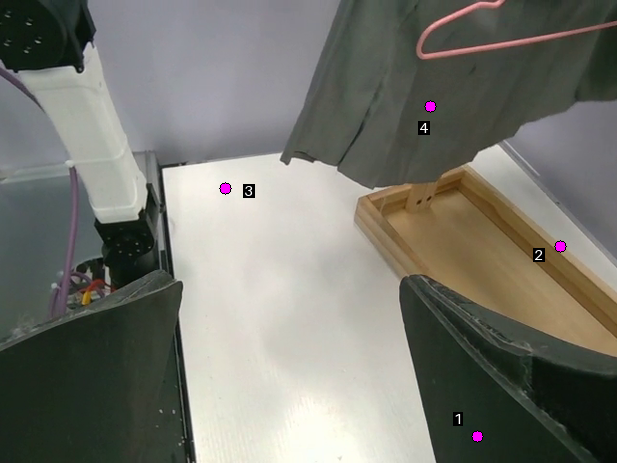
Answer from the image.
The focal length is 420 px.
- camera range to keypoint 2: 0.652 m.
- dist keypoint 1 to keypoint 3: 0.695 m.
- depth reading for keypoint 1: 0.089 m.
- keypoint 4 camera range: 0.464 m.
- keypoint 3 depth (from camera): 0.748 m.
